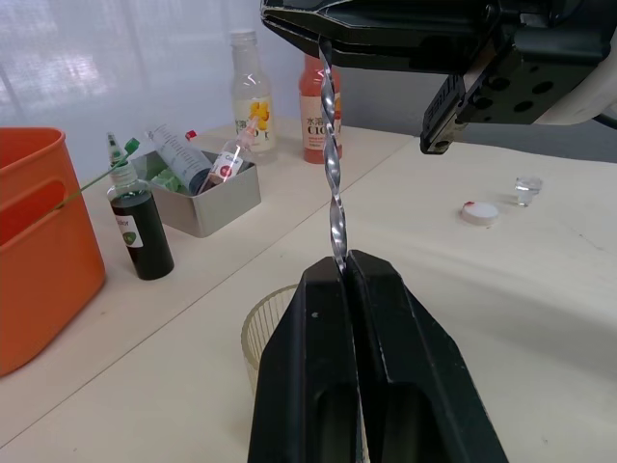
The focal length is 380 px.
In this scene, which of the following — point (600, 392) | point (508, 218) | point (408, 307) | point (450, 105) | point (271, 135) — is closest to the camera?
point (408, 307)

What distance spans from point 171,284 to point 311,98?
0.334 metres

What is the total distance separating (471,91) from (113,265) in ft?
1.305

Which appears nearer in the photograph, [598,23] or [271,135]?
[598,23]

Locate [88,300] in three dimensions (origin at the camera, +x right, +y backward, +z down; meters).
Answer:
(-0.204, -0.354, 0.067)

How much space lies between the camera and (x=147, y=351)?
30.7cm

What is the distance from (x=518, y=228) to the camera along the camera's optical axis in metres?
0.405

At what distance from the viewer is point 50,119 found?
652mm

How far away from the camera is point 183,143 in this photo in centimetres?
49.6

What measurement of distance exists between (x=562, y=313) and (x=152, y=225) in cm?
35.9

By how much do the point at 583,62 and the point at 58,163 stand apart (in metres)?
0.339

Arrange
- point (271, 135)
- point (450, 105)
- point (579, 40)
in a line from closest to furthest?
point (579, 40) → point (450, 105) → point (271, 135)

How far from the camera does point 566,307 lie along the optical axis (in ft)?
0.995

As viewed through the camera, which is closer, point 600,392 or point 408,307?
point 408,307

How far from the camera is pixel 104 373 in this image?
29.3 centimetres

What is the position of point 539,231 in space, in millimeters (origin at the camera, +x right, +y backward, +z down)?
(247, -396, 3)

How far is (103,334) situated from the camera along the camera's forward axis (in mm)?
328

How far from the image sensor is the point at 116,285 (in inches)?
15.12

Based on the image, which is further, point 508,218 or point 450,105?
point 508,218

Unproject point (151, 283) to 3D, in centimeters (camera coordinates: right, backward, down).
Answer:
(-15.5, -38.3, 5.5)

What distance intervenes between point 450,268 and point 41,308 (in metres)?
0.352

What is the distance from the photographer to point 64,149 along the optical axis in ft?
1.011

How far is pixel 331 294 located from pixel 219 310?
0.290 metres
